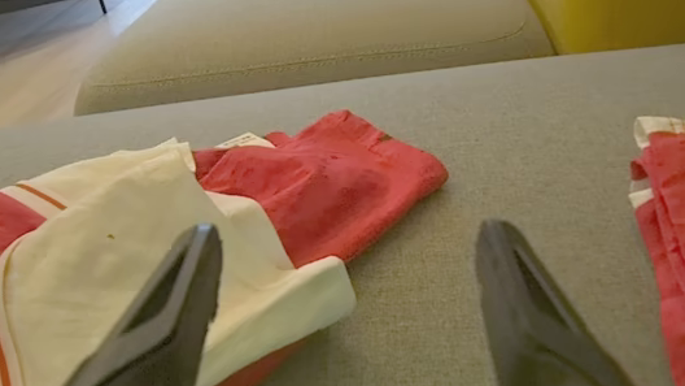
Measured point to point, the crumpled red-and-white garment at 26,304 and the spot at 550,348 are eight inches apart.
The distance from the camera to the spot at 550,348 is three inches.
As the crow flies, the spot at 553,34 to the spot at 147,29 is nineteen inches.
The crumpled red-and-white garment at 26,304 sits nine inches from the camera.
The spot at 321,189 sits twelve inches from the camera.
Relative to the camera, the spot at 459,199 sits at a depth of twelve inches.
